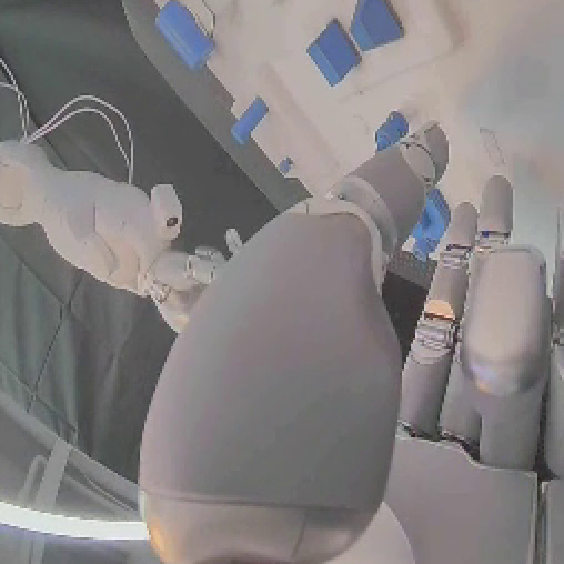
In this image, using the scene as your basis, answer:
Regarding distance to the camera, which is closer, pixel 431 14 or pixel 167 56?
pixel 431 14

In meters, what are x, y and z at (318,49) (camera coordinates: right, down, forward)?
(0.013, -0.091, 0.132)

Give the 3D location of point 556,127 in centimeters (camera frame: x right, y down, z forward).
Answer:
(10.5, -5.1, 7.8)

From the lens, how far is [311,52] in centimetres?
13.6

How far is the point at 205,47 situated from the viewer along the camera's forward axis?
0.29m

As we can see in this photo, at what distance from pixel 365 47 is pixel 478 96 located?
54mm

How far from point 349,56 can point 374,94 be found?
0.120 feet

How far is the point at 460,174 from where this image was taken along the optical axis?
0.488ft

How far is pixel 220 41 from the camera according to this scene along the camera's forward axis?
0.914 ft

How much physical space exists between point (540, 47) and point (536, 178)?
5.9 centimetres

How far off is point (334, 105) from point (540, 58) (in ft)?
0.50

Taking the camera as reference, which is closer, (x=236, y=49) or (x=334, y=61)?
(x=334, y=61)

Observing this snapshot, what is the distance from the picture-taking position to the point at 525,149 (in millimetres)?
99

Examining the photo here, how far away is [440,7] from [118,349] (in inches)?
59.51

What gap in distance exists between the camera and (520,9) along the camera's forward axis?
6.1 cm

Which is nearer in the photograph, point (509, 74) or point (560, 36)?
point (560, 36)

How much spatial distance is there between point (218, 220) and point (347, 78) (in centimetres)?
105.9

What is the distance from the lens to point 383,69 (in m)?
0.13

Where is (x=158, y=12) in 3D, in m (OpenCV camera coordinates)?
(-0.205, -0.305, 0.373)

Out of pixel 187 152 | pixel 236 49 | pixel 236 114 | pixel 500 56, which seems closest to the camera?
pixel 500 56

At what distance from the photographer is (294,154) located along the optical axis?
327mm

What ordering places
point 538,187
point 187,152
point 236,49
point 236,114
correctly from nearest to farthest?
point 538,187
point 236,49
point 236,114
point 187,152

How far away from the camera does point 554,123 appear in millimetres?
78
